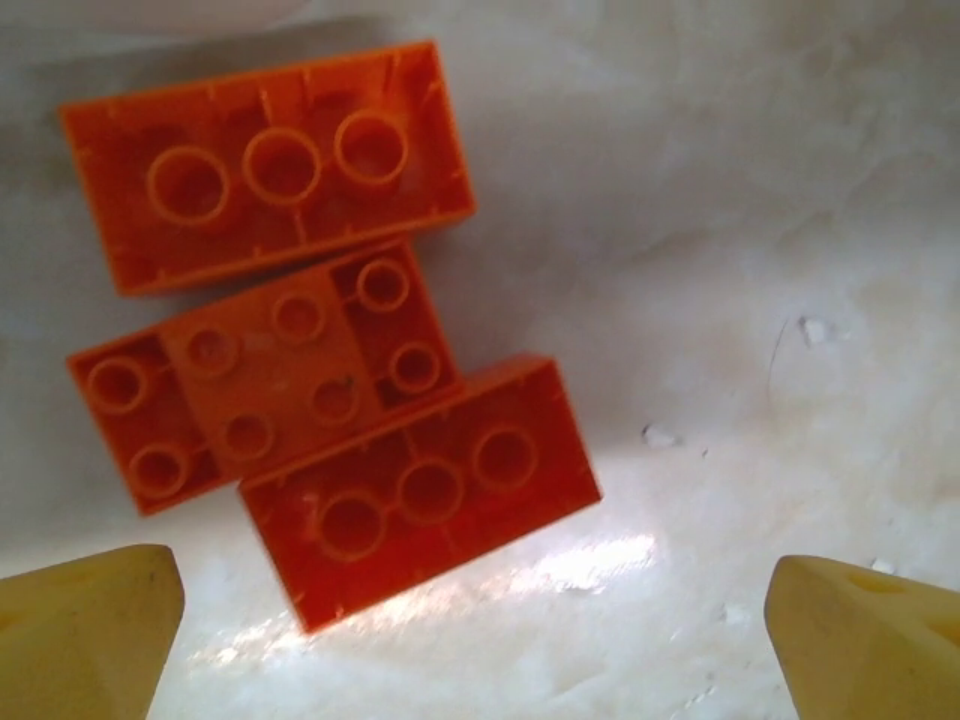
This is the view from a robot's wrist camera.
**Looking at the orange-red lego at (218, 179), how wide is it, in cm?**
Roughly 3.2 centimetres

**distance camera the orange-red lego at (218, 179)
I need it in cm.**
Roughly 10.3 centimetres

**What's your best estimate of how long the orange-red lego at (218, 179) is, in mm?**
Roughly 62 millimetres

